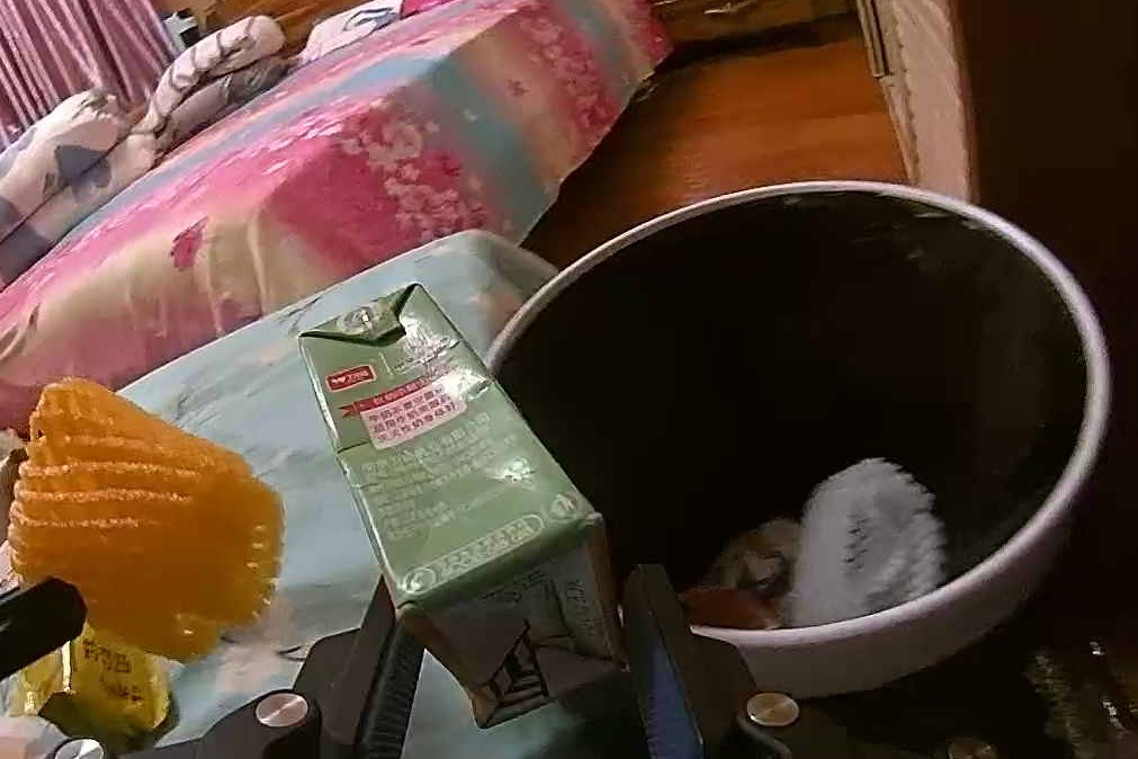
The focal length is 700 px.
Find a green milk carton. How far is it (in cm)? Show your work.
Location: (494, 560)
Edges: (372, 538), (555, 463)
Span in the image = √((555 − 372)² + (538 − 463)²) = 198 px
Physical span ≈ 2.8 cm
Depth = focal length × physical span ÷ span in the image = 700 × 2.8 ÷ 198 = 9.9 cm
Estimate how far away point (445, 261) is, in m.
0.37
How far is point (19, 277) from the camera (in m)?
1.38
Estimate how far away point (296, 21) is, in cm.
247.5
